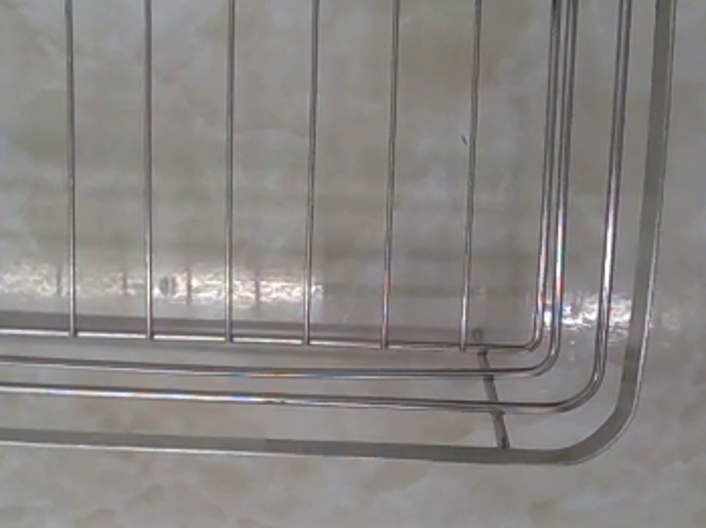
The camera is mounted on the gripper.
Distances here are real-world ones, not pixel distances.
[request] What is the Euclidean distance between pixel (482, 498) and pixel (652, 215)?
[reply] Approx. 13.7 centimeters.
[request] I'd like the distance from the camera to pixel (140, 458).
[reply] Approx. 33.8 centimeters.
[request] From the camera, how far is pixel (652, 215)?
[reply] Approx. 27.6 centimeters.
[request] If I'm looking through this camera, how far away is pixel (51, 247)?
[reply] Approx. 33.7 centimeters.
